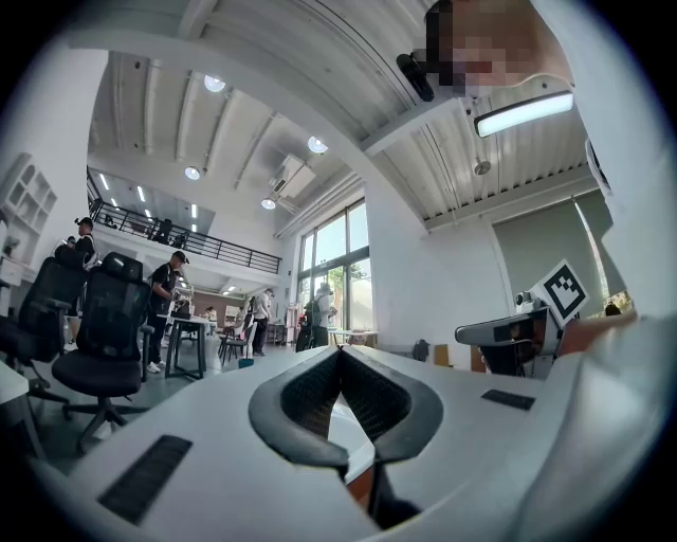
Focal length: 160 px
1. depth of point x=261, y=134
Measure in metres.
3.912 m
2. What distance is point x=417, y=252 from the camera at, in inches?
116.1 in
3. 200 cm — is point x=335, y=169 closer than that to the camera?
no
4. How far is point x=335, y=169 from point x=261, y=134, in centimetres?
277.5 cm
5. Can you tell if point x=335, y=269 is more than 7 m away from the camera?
no
